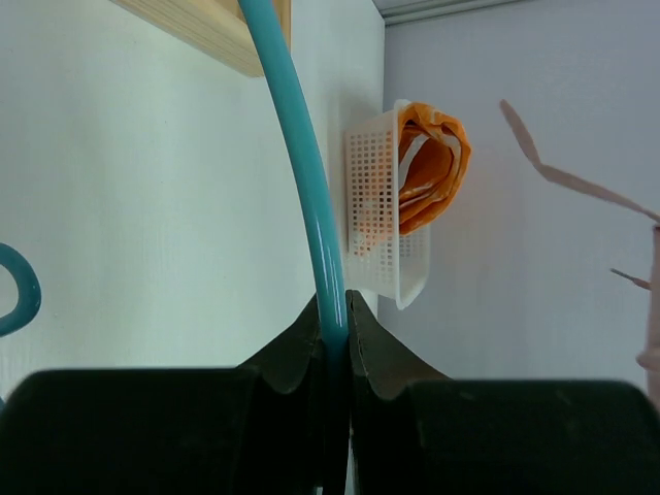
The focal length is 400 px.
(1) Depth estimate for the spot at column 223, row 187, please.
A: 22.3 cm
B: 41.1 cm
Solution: B
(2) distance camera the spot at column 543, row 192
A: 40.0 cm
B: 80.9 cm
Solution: B
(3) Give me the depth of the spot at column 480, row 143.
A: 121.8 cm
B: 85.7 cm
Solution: B
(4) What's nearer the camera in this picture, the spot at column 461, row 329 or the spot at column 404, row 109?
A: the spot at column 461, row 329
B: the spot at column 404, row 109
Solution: B
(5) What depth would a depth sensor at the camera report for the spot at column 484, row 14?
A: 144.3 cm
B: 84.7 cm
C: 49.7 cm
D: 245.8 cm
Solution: B
